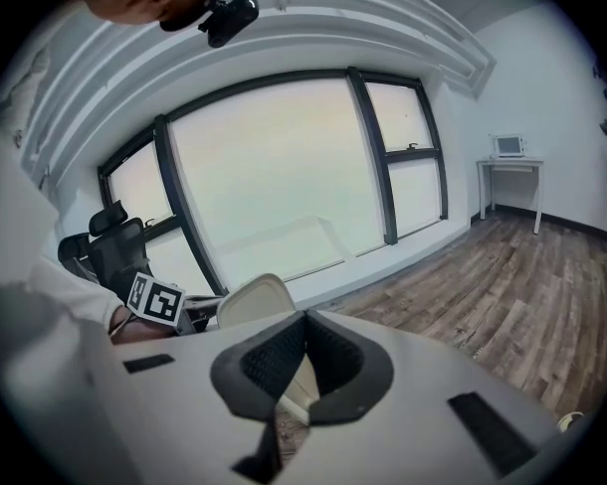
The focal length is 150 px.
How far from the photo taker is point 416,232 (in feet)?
4.73

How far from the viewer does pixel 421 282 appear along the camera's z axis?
35.75 inches

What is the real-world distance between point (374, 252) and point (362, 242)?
0.487 feet

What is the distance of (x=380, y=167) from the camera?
3.744 feet

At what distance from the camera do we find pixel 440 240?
115.1 centimetres

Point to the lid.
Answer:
[251,297]

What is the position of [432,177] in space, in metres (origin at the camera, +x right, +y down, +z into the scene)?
(1.489, -0.746, 1.329)

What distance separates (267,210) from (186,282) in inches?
41.27

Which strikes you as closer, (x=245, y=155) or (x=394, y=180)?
(x=245, y=155)

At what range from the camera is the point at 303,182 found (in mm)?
1161

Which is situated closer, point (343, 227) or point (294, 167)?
point (294, 167)

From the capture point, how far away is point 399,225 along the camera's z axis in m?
1.41

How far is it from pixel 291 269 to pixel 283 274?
0.287ft

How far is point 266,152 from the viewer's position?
1.05 m

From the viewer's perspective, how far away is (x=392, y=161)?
3.847 ft

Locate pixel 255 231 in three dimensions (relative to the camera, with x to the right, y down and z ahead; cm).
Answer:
(-40.0, -9.4, 121.2)

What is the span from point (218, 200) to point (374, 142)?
140.1cm
